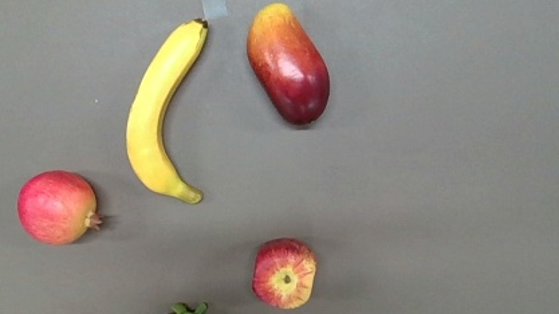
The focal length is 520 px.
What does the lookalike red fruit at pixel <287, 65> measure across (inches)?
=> I'd estimate 2.4 in.
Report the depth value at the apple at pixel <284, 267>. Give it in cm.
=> The camera is 51.3 cm from the apple at pixel <284, 267>.
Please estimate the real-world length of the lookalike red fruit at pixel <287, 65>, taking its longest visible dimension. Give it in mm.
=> 115 mm.
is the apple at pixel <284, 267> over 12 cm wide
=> no
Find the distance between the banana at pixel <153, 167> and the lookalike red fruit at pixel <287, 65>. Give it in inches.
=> Roughly 6.7 in.
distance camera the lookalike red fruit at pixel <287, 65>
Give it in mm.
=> Roughly 491 mm from the viewpoint.
